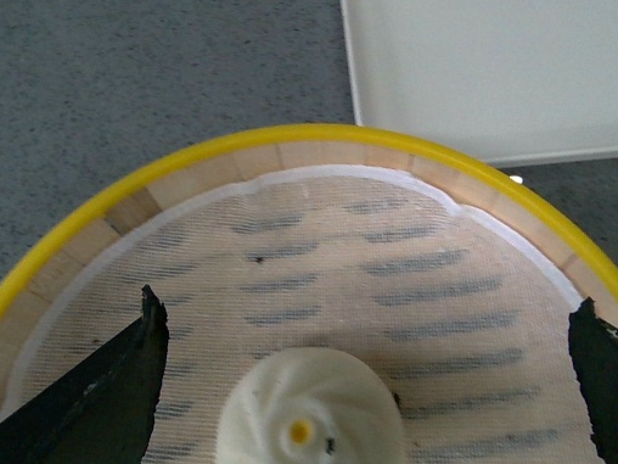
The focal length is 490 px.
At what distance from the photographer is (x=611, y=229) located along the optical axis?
21.3cm

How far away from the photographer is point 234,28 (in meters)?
0.30

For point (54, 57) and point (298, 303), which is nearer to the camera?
point (298, 303)

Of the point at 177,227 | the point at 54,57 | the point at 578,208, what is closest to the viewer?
the point at 177,227

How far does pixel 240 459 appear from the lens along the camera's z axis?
0.13m

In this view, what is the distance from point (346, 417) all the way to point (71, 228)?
0.11m

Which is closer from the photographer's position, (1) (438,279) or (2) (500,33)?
(1) (438,279)

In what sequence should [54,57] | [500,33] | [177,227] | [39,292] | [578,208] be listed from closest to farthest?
[39,292], [177,227], [578,208], [500,33], [54,57]

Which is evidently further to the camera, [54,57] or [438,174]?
[54,57]

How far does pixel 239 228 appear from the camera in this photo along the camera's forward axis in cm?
19.9

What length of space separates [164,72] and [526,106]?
0.20 metres

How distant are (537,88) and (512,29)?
4.5 cm

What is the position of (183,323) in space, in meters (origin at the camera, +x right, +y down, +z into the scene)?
(-0.048, 0.035, 0.185)

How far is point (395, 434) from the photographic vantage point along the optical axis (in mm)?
141

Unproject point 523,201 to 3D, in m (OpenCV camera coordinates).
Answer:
(0.072, -0.010, 0.160)

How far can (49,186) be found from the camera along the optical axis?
259 mm

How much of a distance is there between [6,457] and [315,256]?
5.49 inches

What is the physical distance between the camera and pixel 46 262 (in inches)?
6.56

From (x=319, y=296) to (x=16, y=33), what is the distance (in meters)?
0.29

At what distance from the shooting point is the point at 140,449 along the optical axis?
9.0cm

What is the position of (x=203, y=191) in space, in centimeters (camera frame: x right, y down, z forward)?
(-4.1, -1.6, 19.3)

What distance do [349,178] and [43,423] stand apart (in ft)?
0.47

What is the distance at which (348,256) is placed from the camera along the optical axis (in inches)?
7.61
